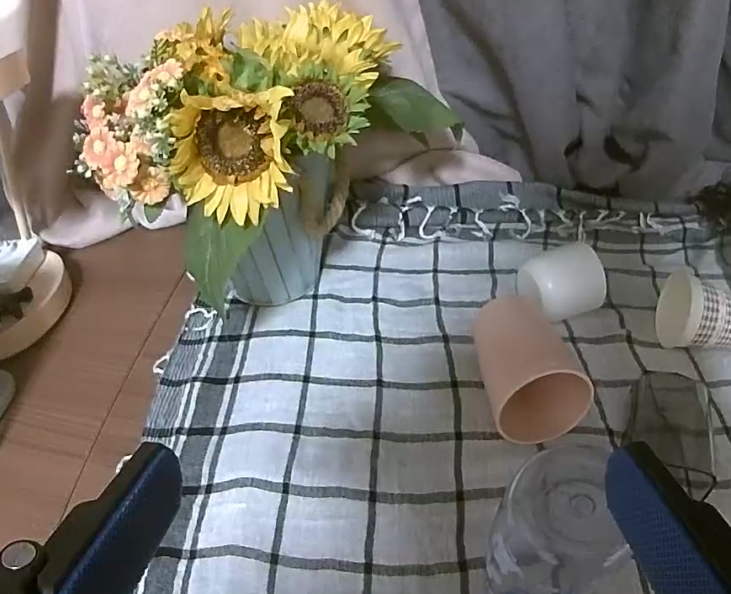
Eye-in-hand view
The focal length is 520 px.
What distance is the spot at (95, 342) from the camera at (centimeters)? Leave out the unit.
47.4

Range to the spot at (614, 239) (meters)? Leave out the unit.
0.552

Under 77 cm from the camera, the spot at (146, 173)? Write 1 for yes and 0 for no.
1

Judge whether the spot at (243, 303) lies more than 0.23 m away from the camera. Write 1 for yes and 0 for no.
1

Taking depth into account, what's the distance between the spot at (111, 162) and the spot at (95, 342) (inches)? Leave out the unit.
9.4

